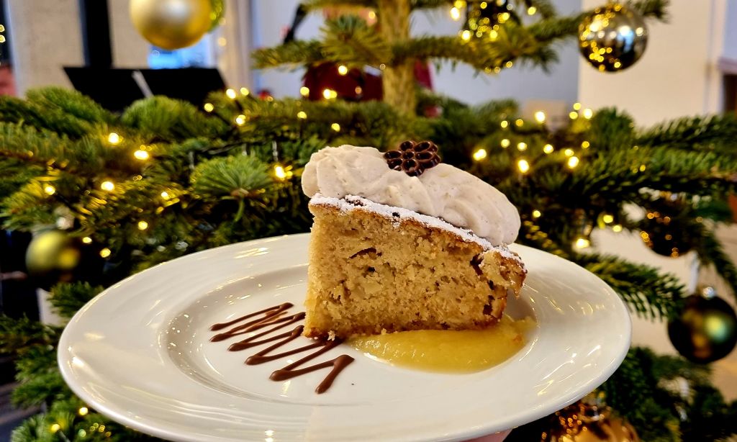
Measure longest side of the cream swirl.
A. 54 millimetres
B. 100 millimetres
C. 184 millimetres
B. 100 millimetres
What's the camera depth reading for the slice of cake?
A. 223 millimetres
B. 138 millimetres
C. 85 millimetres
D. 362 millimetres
D. 362 millimetres
